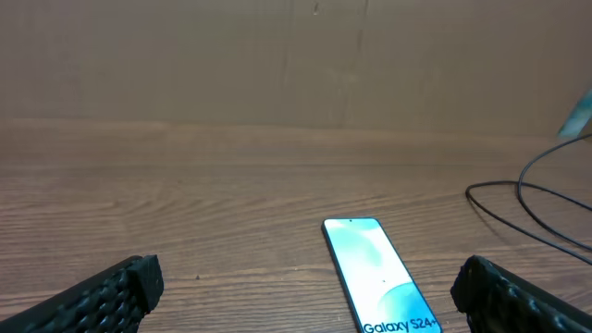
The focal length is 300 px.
My camera shows the phone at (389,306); should I move up or down in this frame to point straight at it?
1) down
2) up
1
What's the approach distance from the fingertips to the phone?
1) 41.5 centimetres
2) 12.2 centimetres
3) 22.5 centimetres
4) 76.6 centimetres
2
